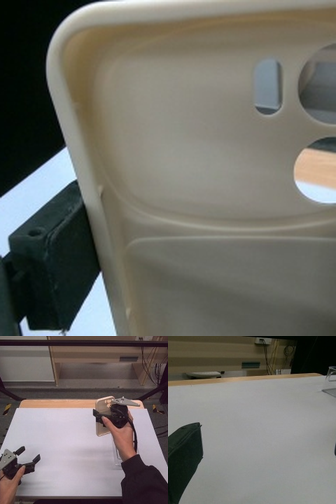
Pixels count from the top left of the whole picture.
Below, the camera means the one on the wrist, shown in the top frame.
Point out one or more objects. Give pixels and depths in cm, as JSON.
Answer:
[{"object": "grip", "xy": [251, 184], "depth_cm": 7.2}]

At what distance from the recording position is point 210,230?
79 millimetres

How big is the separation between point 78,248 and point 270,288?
0.170 feet

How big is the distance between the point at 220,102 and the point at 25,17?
4.827ft

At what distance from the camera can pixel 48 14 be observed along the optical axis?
1.33 metres

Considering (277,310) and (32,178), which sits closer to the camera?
(277,310)

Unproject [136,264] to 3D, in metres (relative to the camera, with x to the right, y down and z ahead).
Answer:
(-0.008, 0.026, 0.086)

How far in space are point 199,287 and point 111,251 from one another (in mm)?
27

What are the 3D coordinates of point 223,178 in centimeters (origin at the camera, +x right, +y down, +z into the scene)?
(1.4, 0.3, 7.3)

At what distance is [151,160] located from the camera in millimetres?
74

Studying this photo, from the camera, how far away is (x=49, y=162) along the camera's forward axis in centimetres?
57.7

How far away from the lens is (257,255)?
78mm

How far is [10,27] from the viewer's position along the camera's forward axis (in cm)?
126.9

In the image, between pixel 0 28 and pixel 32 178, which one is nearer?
pixel 32 178

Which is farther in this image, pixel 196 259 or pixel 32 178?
pixel 32 178

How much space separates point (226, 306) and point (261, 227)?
28 mm

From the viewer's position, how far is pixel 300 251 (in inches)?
2.97

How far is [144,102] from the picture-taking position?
0.224 feet
